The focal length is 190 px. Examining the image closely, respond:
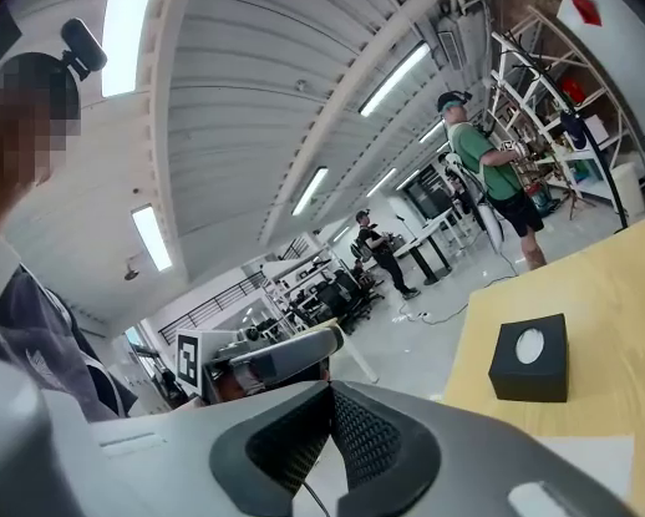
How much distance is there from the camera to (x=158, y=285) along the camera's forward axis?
2.85 metres

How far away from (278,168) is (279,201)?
80.7cm

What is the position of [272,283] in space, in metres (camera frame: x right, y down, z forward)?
(-1.042, 0.500, 3.797)

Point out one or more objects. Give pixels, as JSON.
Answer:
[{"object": "tissue box", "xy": [529, 358]}]

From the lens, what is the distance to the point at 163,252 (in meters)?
1.89

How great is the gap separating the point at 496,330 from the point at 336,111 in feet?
9.15

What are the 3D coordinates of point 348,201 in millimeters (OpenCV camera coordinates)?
(599, -1376, 4453)

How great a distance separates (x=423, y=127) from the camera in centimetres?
411.6

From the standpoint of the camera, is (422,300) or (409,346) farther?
(422,300)

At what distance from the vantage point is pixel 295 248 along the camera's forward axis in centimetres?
465.6

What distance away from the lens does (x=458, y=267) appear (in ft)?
8.54

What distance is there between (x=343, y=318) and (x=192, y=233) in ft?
10.17

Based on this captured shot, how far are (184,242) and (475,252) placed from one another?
4655 millimetres

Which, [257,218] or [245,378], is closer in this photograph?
[245,378]

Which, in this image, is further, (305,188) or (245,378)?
(305,188)

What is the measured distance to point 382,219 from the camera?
4.47 metres

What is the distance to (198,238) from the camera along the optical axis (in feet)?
9.21

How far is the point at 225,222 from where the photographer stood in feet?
9.88
